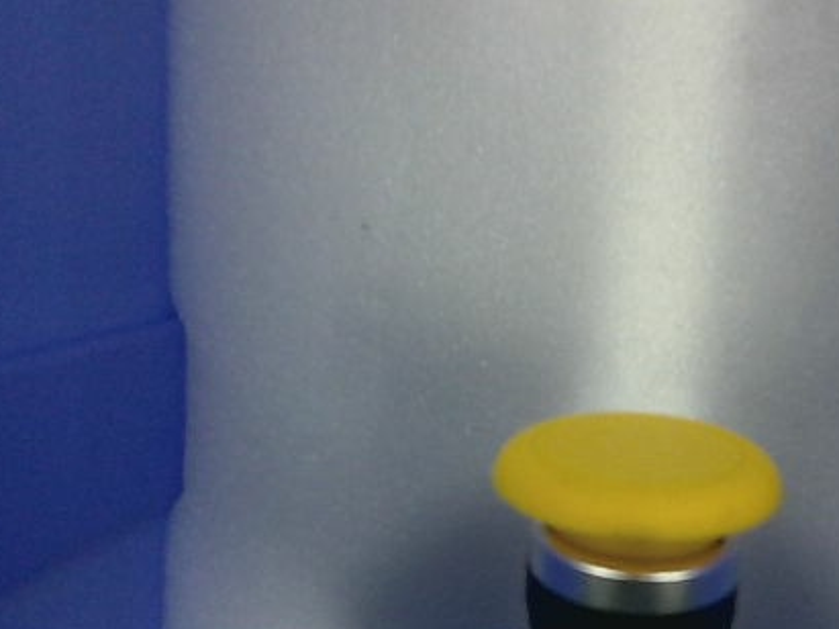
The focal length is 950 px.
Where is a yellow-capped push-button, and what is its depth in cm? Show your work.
Position in the image: (637, 493)
Edges: (499, 492), (780, 492)
Size in the image = 780 - 499 = 281 px
True size ≈ 4.1 cm
Distance from the camera = focal length × true size / size in the image = 950 × 4.1 / 281 = 13.9 cm
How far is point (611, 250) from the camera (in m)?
0.162
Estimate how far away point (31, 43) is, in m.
0.124
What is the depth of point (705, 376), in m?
0.165
